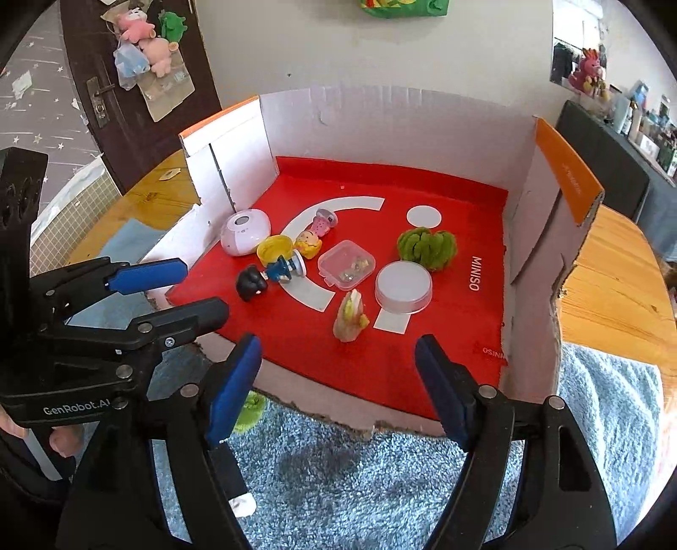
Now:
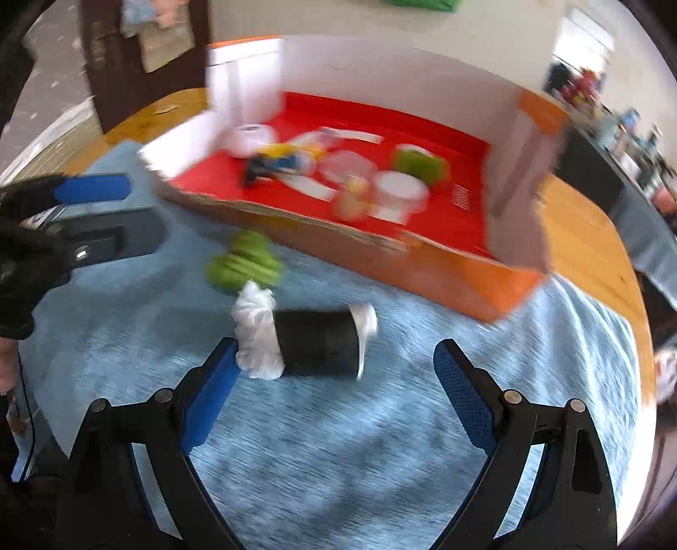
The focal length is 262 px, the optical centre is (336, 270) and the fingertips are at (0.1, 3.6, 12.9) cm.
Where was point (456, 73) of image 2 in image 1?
[460, 112]
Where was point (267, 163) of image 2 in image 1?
[260, 270]
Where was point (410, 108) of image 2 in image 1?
[413, 160]
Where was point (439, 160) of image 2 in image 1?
[445, 236]
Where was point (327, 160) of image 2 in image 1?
[323, 258]
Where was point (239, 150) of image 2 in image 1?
[234, 248]
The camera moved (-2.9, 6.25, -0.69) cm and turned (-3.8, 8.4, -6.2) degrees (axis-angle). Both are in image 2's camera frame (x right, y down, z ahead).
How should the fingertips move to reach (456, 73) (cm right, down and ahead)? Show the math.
Same point in image 1: (460, 112)
Lens distortion: too large to triangulate
Estimated depth ≈ 18.5 cm
Right of the camera ≈ 11.9 cm
Down from the camera ≈ -19.6 cm
Offset = (right, down, depth) - fingertips = (11.9, -19.6, 18.5) - (0.1, 3.6, 12.9) = (11.8, -23.2, 5.6) cm
Between the fingers? no
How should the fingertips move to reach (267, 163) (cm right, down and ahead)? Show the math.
Same point in image 1: (260, 270)
Lens distortion: too large to triangulate
Estimated depth ≈ 16.9 cm
Right of the camera ≈ -4.9 cm
Down from the camera ≈ -7.5 cm
Offset = (right, down, depth) - fingertips = (-4.9, -7.5, 16.9) - (0.1, 3.6, 12.9) = (-5.0, -11.1, 4.0) cm
Between the fingers? no
